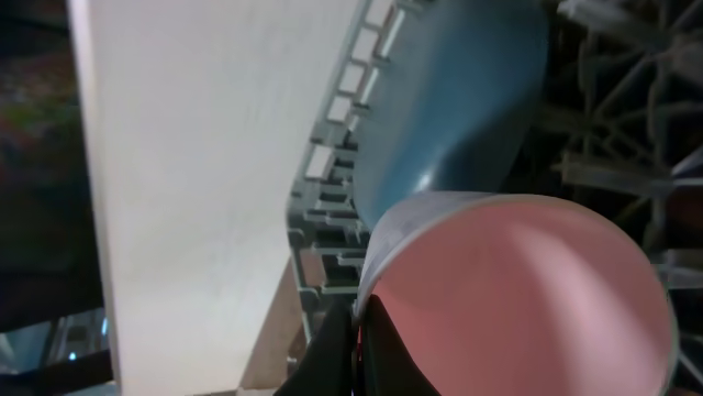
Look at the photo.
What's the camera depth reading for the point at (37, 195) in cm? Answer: 133.8
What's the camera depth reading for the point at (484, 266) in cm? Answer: 13.5
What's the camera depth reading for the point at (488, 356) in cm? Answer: 13.3
